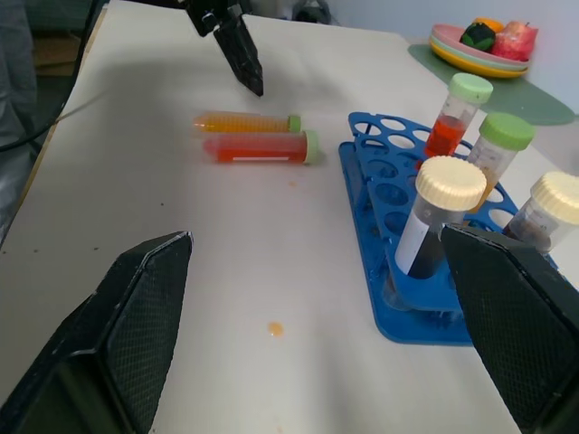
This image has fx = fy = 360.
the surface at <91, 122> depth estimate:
15 inches
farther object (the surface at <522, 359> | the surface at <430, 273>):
the surface at <430, 273>
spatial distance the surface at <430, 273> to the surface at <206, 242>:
6 inches
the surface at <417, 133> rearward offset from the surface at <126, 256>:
13 inches
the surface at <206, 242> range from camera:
11 inches
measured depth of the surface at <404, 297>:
8 inches
